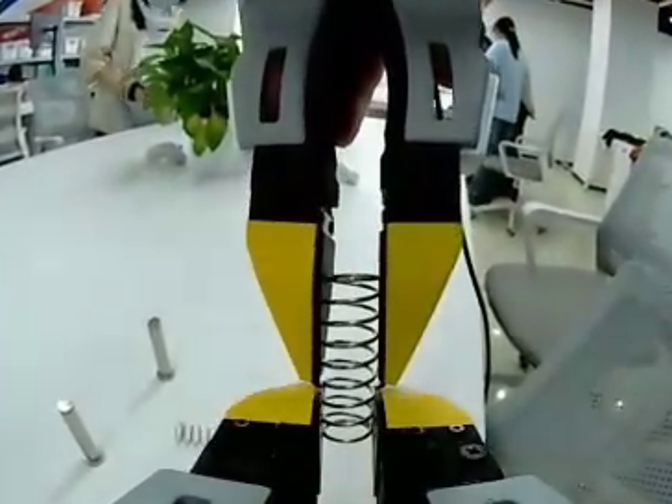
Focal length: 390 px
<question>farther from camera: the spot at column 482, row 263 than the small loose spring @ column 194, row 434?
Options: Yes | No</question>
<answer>Yes</answer>
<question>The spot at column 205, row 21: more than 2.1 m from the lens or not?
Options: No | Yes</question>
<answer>Yes</answer>
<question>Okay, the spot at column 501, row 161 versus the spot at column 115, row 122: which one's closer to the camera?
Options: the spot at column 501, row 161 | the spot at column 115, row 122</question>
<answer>the spot at column 115, row 122</answer>
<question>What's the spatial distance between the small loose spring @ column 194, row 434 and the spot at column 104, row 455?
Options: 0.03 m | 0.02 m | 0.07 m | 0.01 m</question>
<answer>0.07 m</answer>
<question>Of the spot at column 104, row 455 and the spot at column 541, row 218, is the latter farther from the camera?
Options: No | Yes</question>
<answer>Yes</answer>
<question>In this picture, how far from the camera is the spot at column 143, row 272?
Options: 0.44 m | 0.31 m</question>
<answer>0.44 m</answer>
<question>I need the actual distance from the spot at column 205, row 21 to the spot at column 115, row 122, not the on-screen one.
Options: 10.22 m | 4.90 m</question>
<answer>4.90 m</answer>
